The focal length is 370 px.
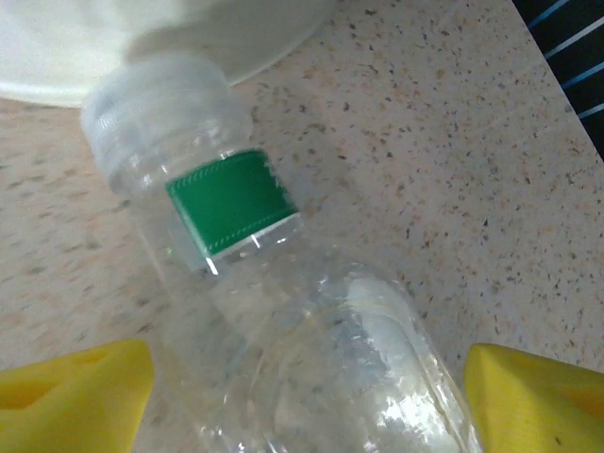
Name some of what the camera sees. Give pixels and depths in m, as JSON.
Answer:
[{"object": "bin", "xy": [57, 66], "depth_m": 0.092}]

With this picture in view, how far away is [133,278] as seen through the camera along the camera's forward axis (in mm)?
118

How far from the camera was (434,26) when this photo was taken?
167 mm

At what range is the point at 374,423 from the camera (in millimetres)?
133

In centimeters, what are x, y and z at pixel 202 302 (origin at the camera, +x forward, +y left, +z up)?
(12.3, 3.3, -2.6)

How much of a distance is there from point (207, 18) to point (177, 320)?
8.9 cm

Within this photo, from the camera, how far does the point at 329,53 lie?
0.149m

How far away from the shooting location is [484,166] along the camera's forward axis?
16.3 cm

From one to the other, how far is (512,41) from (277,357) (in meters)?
0.185

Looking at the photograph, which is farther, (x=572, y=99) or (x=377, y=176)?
(x=572, y=99)

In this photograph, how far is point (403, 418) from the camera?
13.6cm

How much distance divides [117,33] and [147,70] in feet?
0.043

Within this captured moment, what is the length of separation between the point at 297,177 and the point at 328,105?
0.109 ft

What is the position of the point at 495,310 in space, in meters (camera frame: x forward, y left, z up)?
(0.155, -0.082, -0.036)

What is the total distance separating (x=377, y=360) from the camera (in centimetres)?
13.7

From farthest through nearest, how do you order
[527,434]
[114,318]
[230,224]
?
[114,318] → [230,224] → [527,434]

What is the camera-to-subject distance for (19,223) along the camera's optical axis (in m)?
0.111

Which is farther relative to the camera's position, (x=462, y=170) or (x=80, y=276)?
(x=462, y=170)
